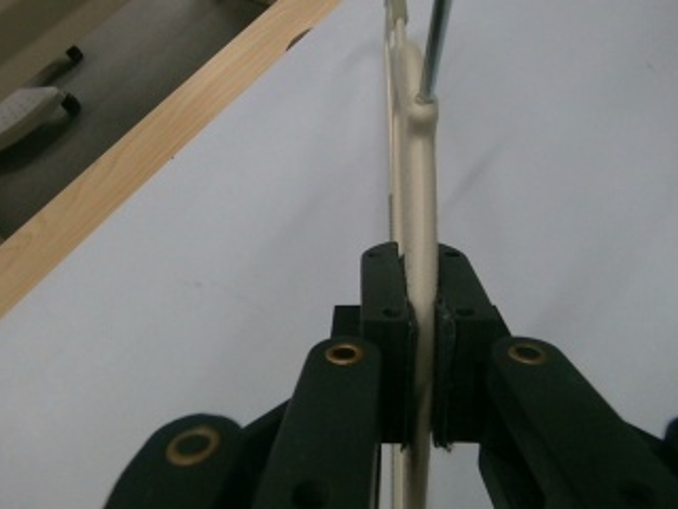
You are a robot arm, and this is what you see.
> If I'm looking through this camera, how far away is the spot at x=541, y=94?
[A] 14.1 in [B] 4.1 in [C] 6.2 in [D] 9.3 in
[D] 9.3 in
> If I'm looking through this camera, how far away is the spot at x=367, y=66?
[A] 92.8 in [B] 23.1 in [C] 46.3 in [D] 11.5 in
[D] 11.5 in
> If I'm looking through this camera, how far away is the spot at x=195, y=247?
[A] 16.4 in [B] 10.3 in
[B] 10.3 in
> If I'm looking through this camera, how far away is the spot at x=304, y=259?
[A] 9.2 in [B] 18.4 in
[A] 9.2 in
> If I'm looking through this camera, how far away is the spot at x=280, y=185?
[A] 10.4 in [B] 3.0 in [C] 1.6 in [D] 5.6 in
[A] 10.4 in
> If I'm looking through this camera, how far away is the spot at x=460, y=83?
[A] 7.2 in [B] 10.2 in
[B] 10.2 in
